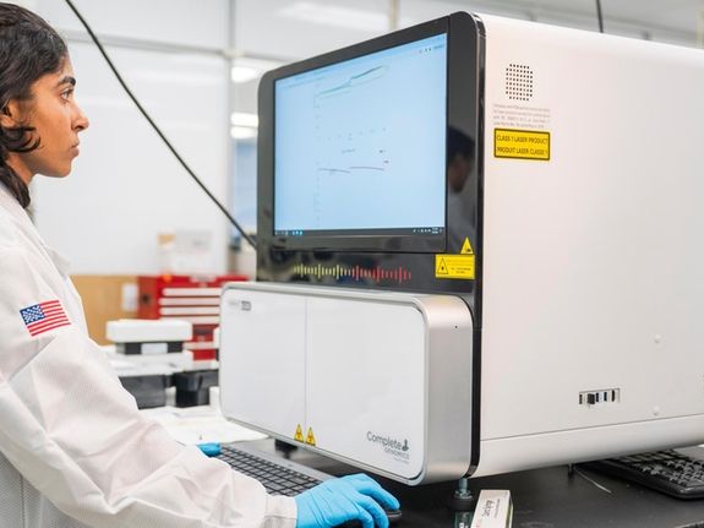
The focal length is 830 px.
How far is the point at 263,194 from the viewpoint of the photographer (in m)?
1.38

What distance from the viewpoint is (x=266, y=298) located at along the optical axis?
123 cm

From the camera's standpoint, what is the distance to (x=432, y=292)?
104cm

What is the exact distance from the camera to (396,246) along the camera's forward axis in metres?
1.10

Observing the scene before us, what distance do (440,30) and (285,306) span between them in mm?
438

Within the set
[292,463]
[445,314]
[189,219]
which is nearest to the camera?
[445,314]

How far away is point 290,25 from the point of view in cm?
495

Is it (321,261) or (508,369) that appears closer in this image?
(508,369)

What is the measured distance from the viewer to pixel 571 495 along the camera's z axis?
107 cm

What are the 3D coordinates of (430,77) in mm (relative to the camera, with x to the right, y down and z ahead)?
(98, -233, 1038)

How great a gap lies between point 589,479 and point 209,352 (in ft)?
9.34

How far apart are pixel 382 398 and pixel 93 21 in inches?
152

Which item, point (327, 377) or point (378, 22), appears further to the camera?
point (378, 22)

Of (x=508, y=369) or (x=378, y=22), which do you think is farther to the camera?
(x=378, y=22)

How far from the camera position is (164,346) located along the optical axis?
196 centimetres

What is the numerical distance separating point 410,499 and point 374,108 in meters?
0.52

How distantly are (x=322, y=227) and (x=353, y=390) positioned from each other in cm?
29

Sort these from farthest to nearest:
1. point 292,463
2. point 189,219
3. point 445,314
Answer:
point 189,219 → point 292,463 → point 445,314

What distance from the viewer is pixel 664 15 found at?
18.8 feet

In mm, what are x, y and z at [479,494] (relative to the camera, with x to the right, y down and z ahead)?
(160, 289, 1040)

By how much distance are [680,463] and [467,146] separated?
541 mm

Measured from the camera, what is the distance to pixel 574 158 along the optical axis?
3.46 ft

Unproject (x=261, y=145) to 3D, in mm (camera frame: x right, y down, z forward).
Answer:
(-151, -198, 1376)
